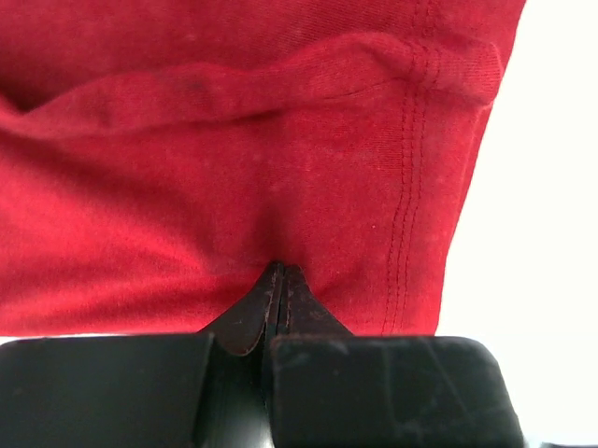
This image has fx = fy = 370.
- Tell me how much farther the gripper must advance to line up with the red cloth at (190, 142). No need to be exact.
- 2 centimeters
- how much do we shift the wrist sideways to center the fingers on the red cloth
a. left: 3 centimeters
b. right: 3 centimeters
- a.
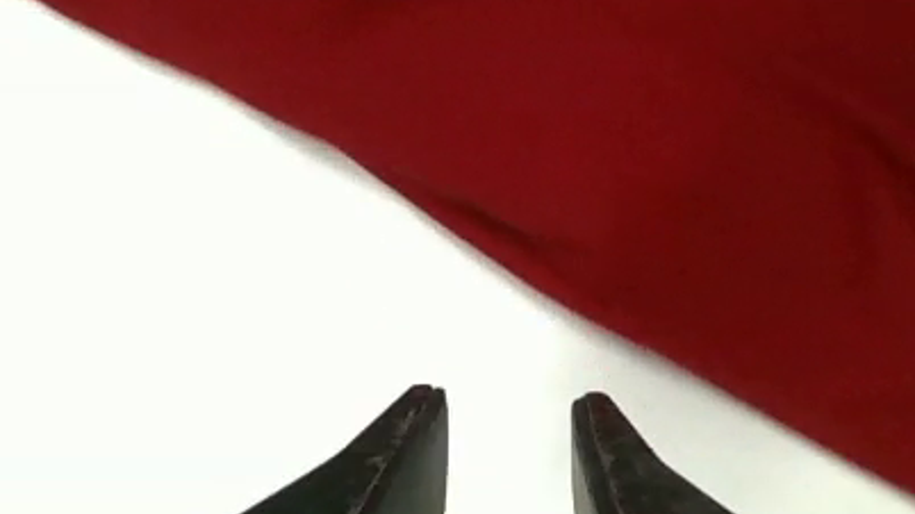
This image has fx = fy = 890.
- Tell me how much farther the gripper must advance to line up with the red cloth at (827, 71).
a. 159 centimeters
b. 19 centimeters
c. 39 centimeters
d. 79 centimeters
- b.
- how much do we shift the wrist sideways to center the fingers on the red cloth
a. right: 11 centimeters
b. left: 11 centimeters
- a.
